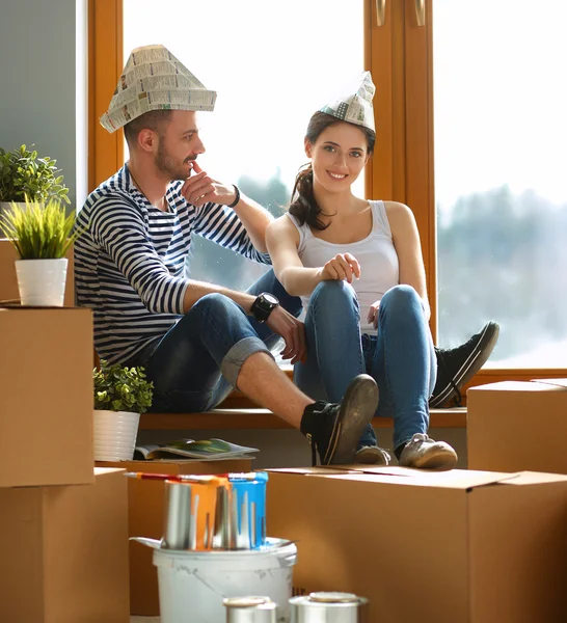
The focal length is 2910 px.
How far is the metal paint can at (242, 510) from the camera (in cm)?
577.2
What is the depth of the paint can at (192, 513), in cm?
576.9
